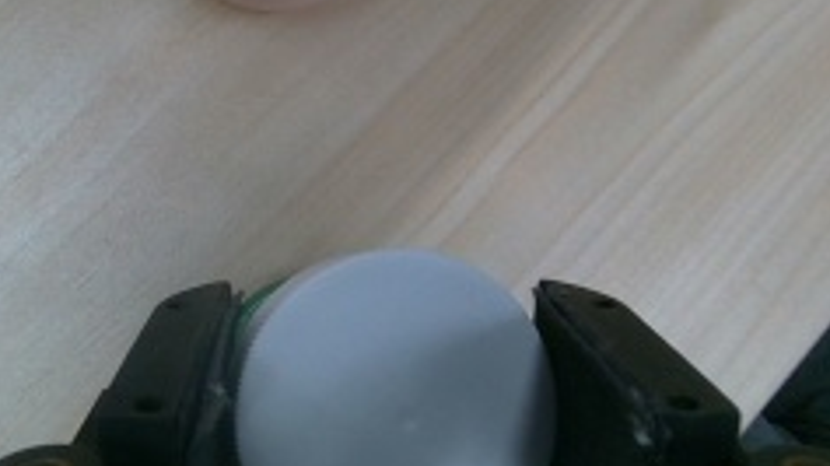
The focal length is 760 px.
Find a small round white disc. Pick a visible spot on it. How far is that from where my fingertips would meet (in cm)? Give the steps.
Where the fingertips would meet: pixel (376, 345), depth ≈ 11.4 cm
Small round white disc: pixel (397, 383), depth ≈ 7.6 cm
Forward = object depth − fingertip depth = 7.6 − 11.4 = -3.8 cm
Right of the fingertips ≈ -0.1 cm
Down from the fingertips ≈ 0.1 cm
Distance = √(forward² + right² + down²) = √((-3.8)² + (-0.1)² + 0.1²) = 3.8 cm
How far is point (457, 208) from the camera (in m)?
0.156
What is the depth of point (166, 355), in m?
0.084
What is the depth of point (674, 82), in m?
0.168
